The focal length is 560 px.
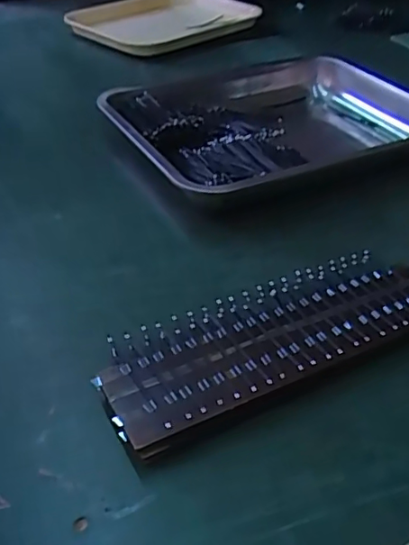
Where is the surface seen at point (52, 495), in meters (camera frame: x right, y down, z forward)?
(-0.085, 0.125, 0.307)

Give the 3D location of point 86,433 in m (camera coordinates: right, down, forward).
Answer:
(-0.073, 0.099, 0.339)

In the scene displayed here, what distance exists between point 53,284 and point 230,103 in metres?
0.384

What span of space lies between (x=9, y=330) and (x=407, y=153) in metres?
0.434

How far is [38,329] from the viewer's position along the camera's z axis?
1.357ft

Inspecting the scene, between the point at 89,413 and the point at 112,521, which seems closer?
the point at 112,521

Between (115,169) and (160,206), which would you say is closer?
(160,206)

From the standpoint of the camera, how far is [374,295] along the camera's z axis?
0.422 metres

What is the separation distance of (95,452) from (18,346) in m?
0.113

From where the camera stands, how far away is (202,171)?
0.556m

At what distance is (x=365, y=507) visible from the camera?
0.306 m

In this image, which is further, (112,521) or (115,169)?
(115,169)

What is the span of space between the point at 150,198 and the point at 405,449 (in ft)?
1.114

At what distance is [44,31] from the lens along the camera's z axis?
35.47 inches

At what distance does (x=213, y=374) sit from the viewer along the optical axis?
0.357 metres

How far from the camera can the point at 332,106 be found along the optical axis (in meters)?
0.747

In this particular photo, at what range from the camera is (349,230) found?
1.649 feet

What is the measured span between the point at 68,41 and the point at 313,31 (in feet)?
1.382

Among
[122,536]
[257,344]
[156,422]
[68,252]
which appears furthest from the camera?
[68,252]

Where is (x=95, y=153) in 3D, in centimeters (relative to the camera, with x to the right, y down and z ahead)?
(-12.7, -13.7, 65.6)

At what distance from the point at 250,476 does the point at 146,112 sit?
0.466 m

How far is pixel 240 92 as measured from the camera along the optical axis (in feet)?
2.425

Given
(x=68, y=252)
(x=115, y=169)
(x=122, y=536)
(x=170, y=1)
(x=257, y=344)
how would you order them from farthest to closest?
(x=170, y=1), (x=115, y=169), (x=68, y=252), (x=257, y=344), (x=122, y=536)
